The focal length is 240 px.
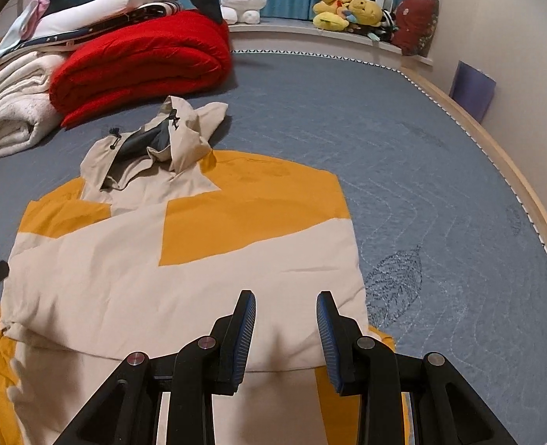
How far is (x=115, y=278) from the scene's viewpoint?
0.795ft

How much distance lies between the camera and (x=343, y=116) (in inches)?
20.58

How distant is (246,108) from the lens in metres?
0.525

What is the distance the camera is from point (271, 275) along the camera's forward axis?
0.259 m

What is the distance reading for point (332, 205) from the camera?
0.310 meters

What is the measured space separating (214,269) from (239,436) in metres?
0.181

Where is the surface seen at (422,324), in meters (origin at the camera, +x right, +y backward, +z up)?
(0.179, -0.231, -0.121)

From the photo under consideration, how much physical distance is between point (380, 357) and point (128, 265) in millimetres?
286

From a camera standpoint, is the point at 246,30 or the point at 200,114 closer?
the point at 200,114

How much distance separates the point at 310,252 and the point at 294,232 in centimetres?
3.4

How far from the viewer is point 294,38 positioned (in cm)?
85.9

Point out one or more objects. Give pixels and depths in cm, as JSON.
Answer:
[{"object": "bed", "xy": [439, 187], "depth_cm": 38.9}]

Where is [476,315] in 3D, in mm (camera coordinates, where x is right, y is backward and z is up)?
(286, -230, -128)

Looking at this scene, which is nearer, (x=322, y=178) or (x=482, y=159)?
(x=322, y=178)

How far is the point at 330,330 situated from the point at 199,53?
64.0cm

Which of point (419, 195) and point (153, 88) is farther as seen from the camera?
point (153, 88)

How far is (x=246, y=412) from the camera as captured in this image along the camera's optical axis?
0.167 meters

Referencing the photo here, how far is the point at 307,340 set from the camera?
0.213 metres
